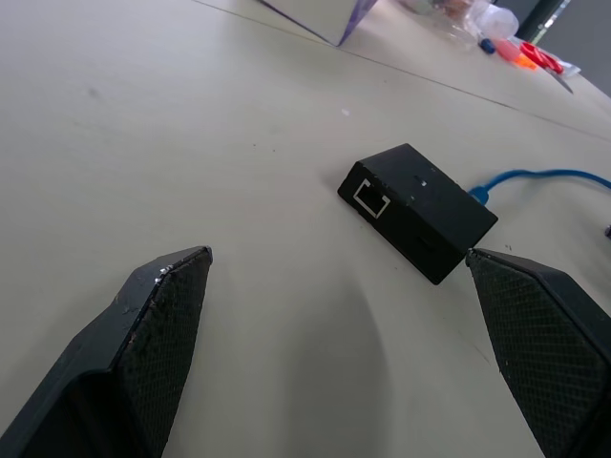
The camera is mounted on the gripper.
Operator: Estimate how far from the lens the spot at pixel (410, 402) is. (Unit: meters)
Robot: 0.112 m
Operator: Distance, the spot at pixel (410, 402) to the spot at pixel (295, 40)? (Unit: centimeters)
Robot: 23.3 cm
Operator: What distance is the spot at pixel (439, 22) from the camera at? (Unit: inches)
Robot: 18.4 in
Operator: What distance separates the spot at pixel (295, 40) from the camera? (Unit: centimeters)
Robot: 25.3 cm
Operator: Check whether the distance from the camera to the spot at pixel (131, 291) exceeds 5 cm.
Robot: Yes
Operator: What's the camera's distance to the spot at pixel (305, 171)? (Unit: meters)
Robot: 0.168 m
